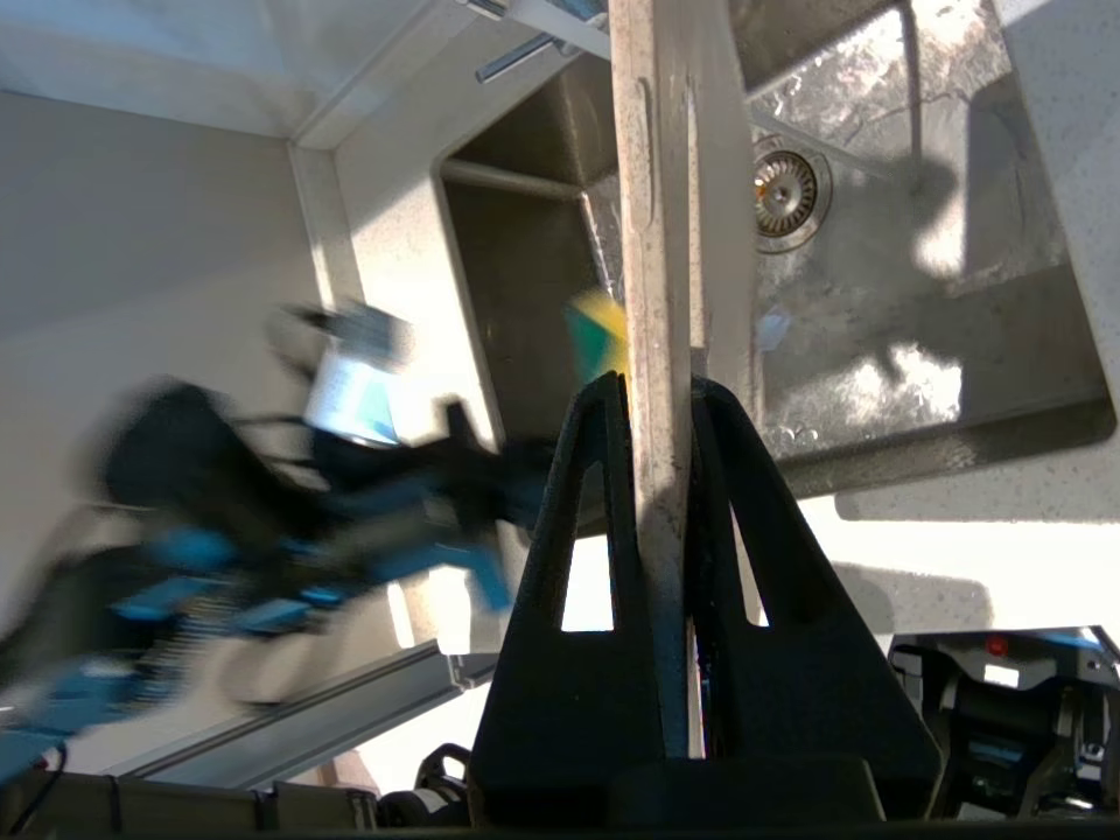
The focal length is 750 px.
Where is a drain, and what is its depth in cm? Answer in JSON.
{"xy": [793, 179], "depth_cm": 72.2}
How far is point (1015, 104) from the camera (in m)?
0.58
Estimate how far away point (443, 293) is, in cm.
77.2
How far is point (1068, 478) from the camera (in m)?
0.43
